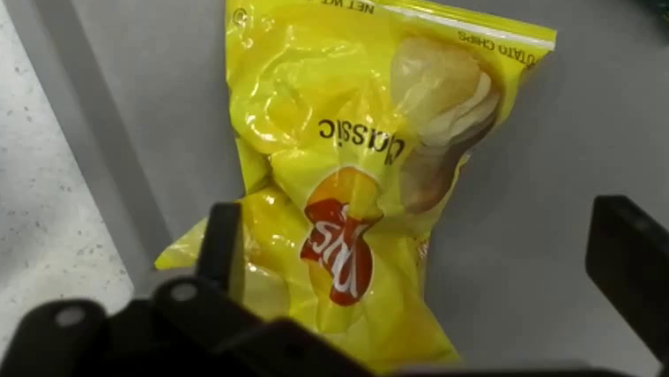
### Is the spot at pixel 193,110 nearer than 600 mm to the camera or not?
Yes

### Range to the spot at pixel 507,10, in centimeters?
26 cm

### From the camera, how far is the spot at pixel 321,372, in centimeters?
9 cm

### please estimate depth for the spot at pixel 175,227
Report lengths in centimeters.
30 cm

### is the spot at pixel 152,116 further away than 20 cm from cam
Yes

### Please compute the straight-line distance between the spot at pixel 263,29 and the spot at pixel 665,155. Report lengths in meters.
0.18 m

